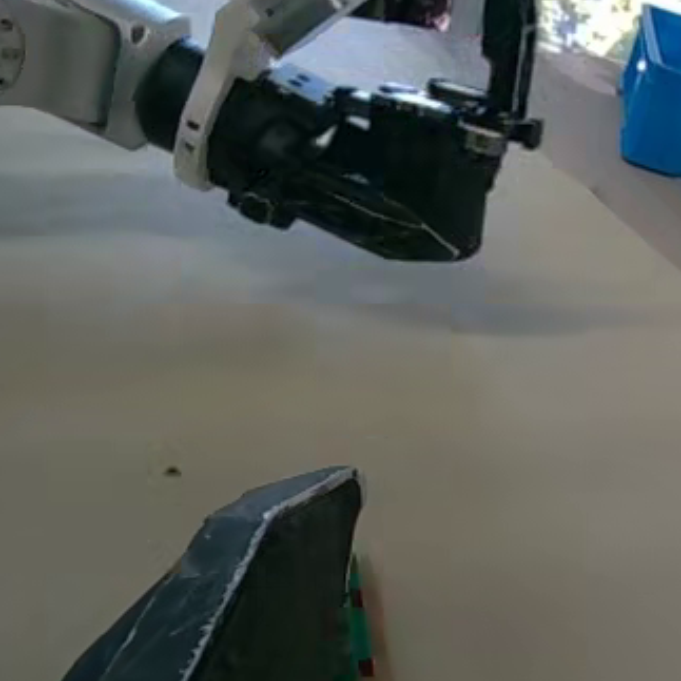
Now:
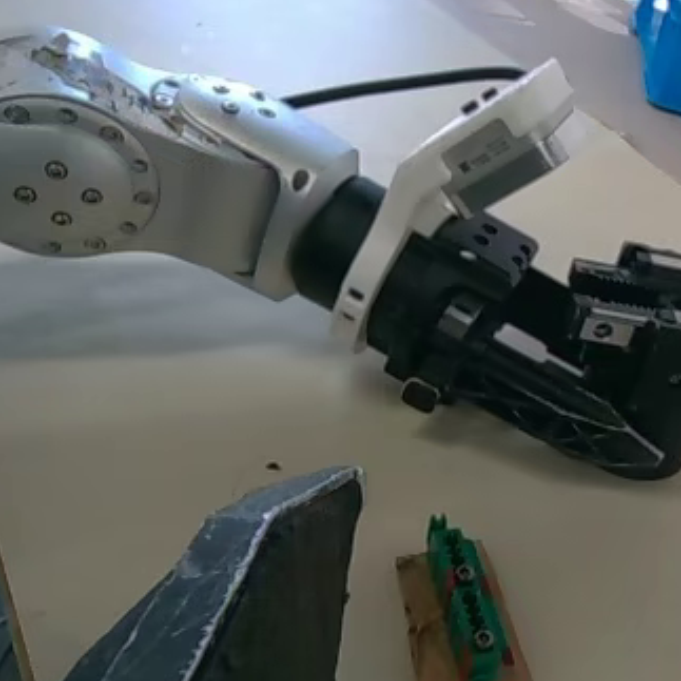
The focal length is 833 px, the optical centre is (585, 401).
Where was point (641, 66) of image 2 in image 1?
[620, 124]
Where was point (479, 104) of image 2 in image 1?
moved
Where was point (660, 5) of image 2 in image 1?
[641, 66]
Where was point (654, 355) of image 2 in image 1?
moved
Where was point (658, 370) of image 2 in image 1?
moved
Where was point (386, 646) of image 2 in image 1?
hidden
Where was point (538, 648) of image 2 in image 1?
[402, 656]
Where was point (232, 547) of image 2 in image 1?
on the gripper
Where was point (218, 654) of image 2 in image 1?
on the gripper
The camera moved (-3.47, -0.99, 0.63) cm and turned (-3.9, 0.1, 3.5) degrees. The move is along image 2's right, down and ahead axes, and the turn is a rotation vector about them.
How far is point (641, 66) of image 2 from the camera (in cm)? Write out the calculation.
Same point in image 1: (620, 124)
Lens distortion: small
With the camera's turn undone = (620, 124) rotated by (3.9, -0.1, -3.5) degrees = (600, 58)
Disparity in x = 600 - 641 = -41 px
Pixels from centre = 600 - 585 = 15 px
Depth = (focal length * move right - pixels from centre * move ahead) / disparity = (833 * (-3.47) - 15 * 0.63) / (-41) = (-2890.51 - 9.45) / (-41) = -2899.96 / (-41) = 70.7 cm
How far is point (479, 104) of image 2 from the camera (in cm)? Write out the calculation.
Same point in image 1: it moved, so can't triangulate
Estimated depth ~ 26.0 cm
